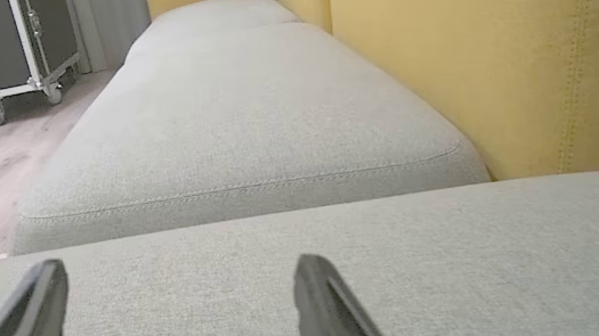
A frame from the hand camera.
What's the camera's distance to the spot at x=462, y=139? I'd estimate 0.693 m.
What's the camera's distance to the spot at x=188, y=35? I'd estimate 1.574 m.
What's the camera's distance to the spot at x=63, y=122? I'd estimate 2.344 m.
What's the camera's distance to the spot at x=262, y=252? I'd estimate 0.391 m.
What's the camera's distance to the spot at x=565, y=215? I'd estimate 0.421 m.
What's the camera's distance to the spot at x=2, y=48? I'd estimate 2.368 m.
